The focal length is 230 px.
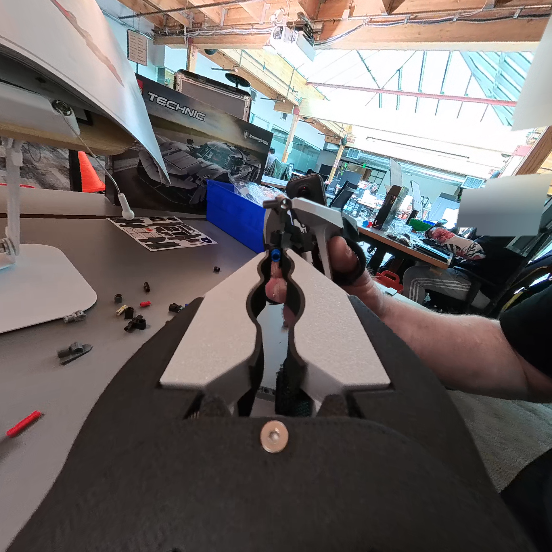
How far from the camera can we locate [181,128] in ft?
1.727

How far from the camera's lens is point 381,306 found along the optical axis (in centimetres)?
24.6

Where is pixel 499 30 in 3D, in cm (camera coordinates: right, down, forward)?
(262.1, -288.0, 271.2)

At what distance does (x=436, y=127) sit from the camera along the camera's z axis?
499.4 cm

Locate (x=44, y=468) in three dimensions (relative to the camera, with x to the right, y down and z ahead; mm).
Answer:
(-132, 109, 132)

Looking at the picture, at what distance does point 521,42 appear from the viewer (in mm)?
2639

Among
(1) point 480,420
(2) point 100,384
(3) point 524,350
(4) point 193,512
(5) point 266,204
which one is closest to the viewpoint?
(4) point 193,512

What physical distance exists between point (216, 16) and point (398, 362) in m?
7.275

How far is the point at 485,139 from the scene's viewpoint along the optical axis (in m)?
4.643

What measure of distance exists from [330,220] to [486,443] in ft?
5.734

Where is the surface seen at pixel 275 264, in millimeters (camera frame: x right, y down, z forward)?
(0, -7, 141)

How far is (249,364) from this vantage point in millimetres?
69

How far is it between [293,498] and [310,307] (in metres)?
0.057

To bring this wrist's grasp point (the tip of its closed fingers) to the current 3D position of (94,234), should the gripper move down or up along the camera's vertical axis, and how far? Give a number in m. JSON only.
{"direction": "up", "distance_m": 0.053}

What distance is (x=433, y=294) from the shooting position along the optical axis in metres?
1.811

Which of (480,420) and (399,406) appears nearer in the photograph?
(399,406)

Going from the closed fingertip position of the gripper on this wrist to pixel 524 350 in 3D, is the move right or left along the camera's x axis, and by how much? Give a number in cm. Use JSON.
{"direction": "right", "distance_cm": 27.6}

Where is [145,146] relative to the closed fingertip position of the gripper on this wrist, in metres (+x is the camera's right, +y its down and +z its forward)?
(-0.141, -0.125, 0.099)

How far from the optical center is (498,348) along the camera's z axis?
0.268 metres

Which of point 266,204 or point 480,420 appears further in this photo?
point 480,420

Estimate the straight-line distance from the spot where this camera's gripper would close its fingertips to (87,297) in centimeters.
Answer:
23.2

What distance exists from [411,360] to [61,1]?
377mm

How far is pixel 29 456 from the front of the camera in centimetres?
13.4

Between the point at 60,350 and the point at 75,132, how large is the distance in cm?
17.7

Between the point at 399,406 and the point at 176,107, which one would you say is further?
the point at 176,107

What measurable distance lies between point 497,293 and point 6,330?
6.357 ft

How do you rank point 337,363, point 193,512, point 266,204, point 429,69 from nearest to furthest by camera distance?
point 193,512 < point 337,363 < point 266,204 < point 429,69
